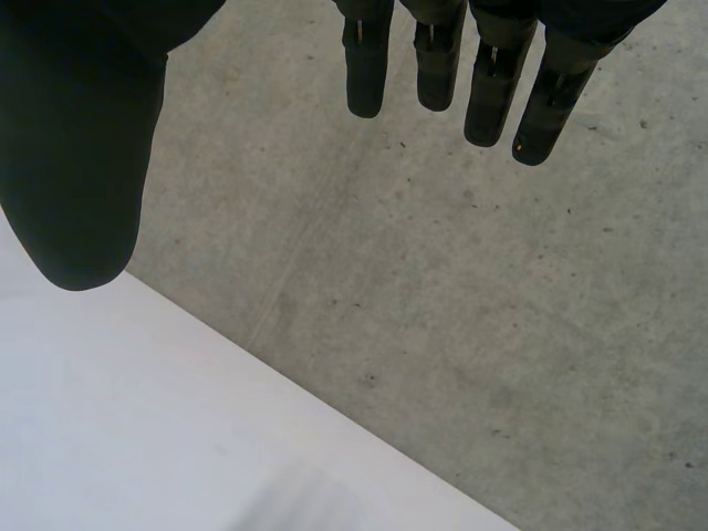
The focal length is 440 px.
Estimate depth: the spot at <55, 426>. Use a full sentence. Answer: The camera sees the spot at <55, 426> at a depth of 402 mm.
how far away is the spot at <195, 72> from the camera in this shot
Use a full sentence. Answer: From where the picture was taken, the spot at <195, 72> is about 779 mm away.
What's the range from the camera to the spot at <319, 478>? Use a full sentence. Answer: From the viewpoint of this photo, the spot at <319, 478> is 529 mm away.
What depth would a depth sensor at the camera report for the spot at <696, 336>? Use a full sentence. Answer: Seen from the camera, the spot at <696, 336> lies at a depth of 591 mm.
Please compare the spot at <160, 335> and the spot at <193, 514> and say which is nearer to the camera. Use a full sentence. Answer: The nearer to the camera, of the spot at <160, 335> and the spot at <193, 514>, is the spot at <193, 514>.
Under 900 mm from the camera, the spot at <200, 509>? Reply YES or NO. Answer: YES
